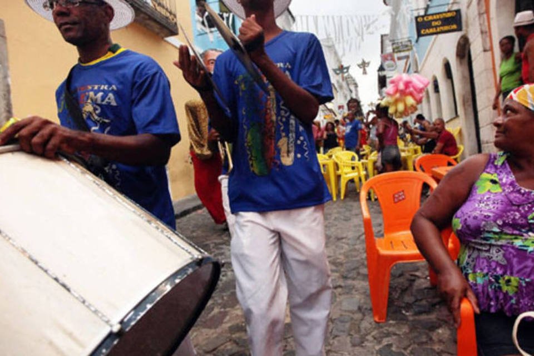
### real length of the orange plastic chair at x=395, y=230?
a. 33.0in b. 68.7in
a.

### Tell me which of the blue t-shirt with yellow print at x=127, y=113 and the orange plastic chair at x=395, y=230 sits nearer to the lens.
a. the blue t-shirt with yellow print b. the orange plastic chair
a.

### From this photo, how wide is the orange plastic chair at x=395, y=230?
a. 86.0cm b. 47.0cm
b.

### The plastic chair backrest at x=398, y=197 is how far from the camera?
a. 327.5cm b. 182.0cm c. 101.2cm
a.

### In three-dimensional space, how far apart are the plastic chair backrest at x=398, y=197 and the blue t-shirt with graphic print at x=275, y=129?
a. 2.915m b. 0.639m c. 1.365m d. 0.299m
c.

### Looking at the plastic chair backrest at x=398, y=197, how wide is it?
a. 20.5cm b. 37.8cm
b.

